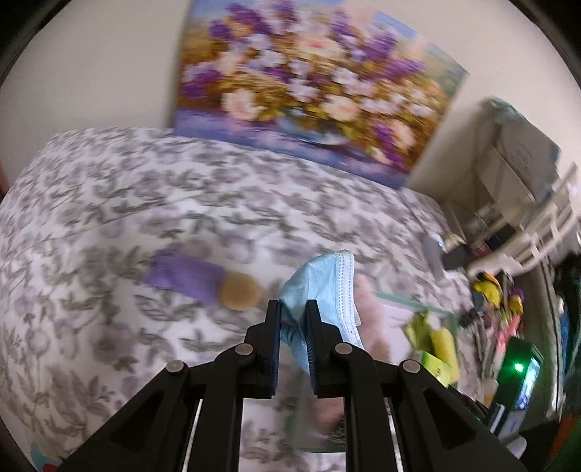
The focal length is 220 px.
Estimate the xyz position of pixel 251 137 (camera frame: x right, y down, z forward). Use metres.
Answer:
(-0.084, -0.247, 0.443)

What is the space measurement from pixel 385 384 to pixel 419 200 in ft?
2.101

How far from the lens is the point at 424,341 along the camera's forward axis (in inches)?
12.03

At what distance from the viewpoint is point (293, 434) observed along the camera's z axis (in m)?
0.204

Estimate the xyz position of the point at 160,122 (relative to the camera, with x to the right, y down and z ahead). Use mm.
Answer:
(-331, -327, 435)

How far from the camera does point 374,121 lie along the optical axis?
0.404 metres

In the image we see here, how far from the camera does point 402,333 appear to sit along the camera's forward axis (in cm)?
31.8

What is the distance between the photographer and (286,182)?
425 mm

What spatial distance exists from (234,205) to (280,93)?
0.249m

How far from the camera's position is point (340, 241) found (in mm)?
383

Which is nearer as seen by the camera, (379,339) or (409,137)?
(379,339)

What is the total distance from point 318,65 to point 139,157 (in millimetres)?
404

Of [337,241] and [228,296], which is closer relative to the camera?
[228,296]

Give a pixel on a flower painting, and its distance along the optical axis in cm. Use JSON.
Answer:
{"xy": [312, 91], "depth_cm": 36.3}

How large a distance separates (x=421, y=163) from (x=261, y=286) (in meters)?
0.568

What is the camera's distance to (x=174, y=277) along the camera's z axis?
0.811 ft

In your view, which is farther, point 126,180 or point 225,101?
point 225,101

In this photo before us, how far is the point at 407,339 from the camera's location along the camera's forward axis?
0.314m

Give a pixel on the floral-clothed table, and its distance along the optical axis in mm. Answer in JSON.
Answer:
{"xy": [109, 218], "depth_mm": 277}
